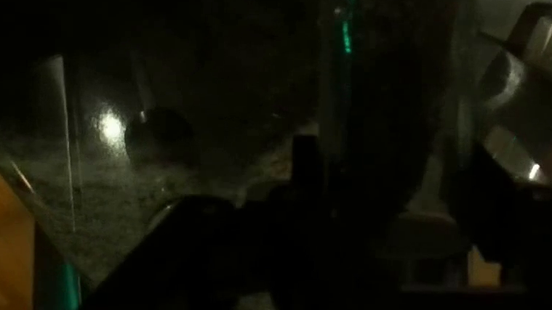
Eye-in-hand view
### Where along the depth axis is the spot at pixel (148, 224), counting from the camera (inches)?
Somewhere near 11.6 in.

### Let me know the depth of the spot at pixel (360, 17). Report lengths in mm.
136 mm.

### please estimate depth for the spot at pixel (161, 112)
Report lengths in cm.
Maybe 25.7 cm.

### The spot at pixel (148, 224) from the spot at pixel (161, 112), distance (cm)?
About 7.1 cm.

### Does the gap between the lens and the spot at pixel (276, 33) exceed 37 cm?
No.

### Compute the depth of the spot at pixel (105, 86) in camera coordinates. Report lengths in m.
0.237 m, roughly.

